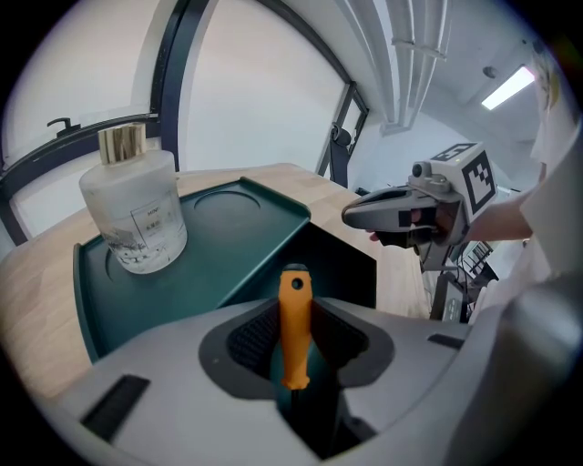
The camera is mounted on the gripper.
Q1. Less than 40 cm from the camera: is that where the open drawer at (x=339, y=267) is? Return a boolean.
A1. true

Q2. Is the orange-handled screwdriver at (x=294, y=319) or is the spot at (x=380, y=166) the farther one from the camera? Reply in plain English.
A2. From the camera's viewpoint, the farther of the orange-handled screwdriver at (x=294, y=319) and the spot at (x=380, y=166) is the spot at (x=380, y=166).

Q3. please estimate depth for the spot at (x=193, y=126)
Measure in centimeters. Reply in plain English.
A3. The spot at (x=193, y=126) has a depth from the camera of 48.7 cm.

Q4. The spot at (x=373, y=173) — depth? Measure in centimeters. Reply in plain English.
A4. From the viewpoint of this photo, the spot at (x=373, y=173) is 223.0 cm away.

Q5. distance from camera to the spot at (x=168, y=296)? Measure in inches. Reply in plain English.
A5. Measured from the camera, the spot at (x=168, y=296) is 2.5 in away.

